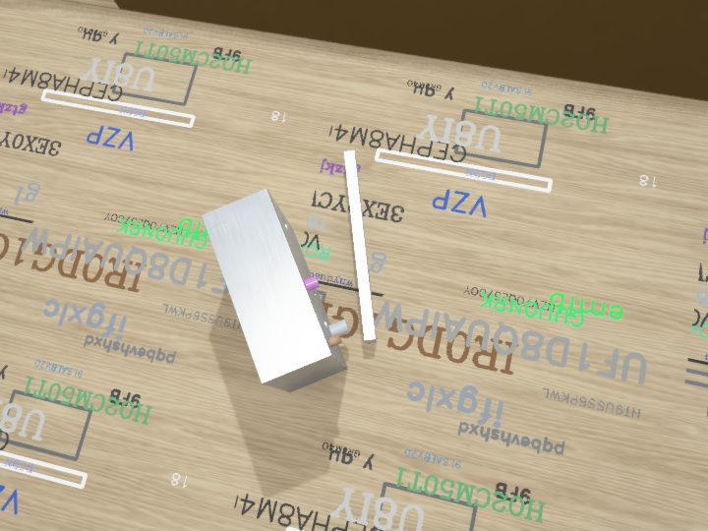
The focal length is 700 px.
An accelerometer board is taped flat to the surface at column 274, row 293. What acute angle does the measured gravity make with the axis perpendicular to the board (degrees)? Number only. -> 0
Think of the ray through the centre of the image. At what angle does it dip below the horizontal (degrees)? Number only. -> 75
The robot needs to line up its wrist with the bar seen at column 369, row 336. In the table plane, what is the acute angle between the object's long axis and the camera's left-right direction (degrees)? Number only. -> 84
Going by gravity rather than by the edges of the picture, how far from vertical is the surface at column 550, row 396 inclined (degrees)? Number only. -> 90
